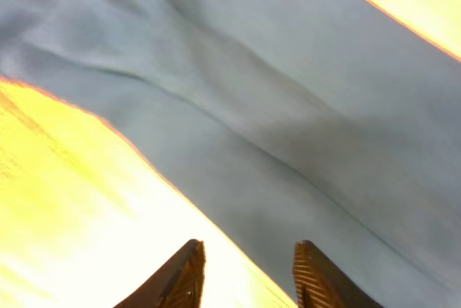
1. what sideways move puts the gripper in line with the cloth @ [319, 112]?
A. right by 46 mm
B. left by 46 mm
A. right by 46 mm
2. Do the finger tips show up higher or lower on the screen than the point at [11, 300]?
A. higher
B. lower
A. higher
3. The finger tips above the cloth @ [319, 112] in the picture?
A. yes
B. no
B. no
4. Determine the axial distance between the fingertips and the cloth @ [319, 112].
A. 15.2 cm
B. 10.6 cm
B. 10.6 cm
